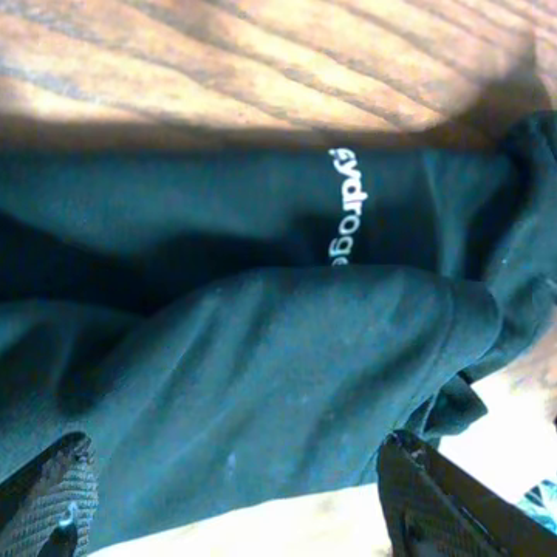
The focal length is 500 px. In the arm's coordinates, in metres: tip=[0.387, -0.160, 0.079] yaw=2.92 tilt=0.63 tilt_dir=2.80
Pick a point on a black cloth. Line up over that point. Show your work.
Black cloth: at (3, 302)
Spot straight below the gripper: (81, 282)
Gap right in the picture ~ -0.023 m
Gap up in the picture ~ 0.000 m
Picture right, in the arm's axes = (cos(yaw), sin(yaw)) = (cos(2.92), sin(2.92)) = (-0.976, 0.220)
Picture up, in the arm's axes = (-sin(yaw), cos(yaw)) = (-0.220, -0.976)
Move = gap right * picture right + gap up * picture up = -0.023 * (-0.976, 0.220) + 0.000 * (-0.220, -0.976) = (0.022, -0.005) m
New position = tip + move = (0.387, -0.160) + (0.022, -0.005) = (0.409, -0.165) m
Length of the move = sqrt(0.022**2 + (-0.005)**2) = 0.023 m
Lined up before the move (within 0.02 m)? 0.023 >= 0.02, so no
